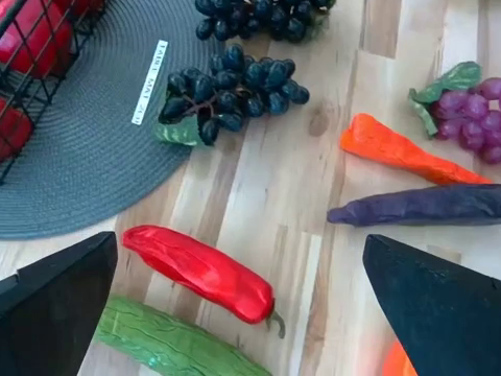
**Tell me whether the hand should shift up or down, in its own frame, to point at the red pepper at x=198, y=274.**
Move down.

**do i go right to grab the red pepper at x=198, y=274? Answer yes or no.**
No

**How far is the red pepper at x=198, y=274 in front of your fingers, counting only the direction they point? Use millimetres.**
Estimated 120 millimetres.

